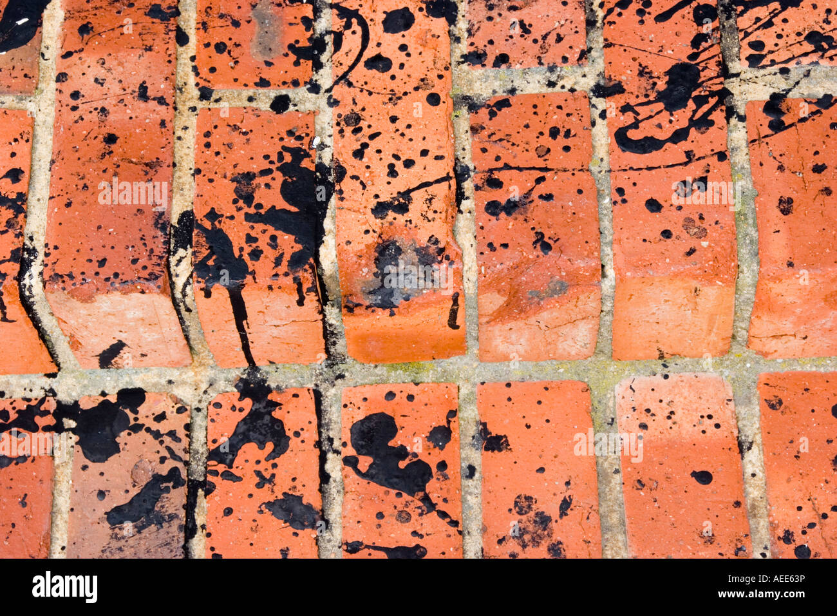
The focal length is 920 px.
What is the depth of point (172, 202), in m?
0.498
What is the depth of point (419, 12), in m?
0.512
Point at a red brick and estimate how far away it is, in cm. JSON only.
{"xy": [536, 228], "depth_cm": 49.4}
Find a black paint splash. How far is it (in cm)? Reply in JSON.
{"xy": [391, 461], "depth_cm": 51.8}
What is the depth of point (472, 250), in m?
0.494
